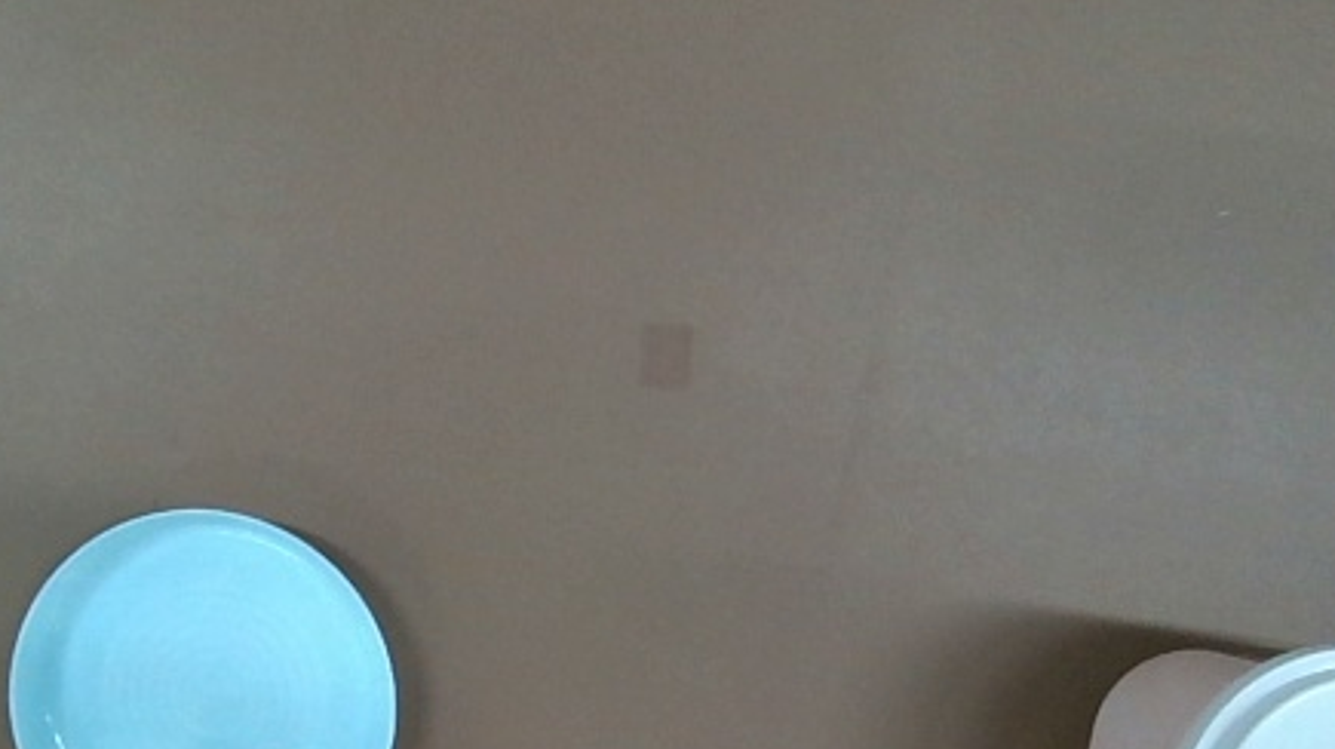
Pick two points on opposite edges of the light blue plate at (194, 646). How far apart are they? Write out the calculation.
Real size ≈ 18.6 cm
Opposite edges: (10, 701), (394, 701)
Size in pixels = 394 − 10 = 384 px
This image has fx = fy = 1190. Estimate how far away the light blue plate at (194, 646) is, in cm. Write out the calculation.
Depth = focal length × real size ÷ size in pixels = 1190 × 18.6 ÷ 384 = 57.6 cm
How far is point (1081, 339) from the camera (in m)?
0.55
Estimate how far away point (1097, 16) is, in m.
0.53
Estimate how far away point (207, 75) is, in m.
0.55
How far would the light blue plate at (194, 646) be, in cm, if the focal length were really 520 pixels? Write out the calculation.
Depth = focal length × real size ÷ size in pixels = 520 × 18.6 ÷ 384 = 25.2 cm
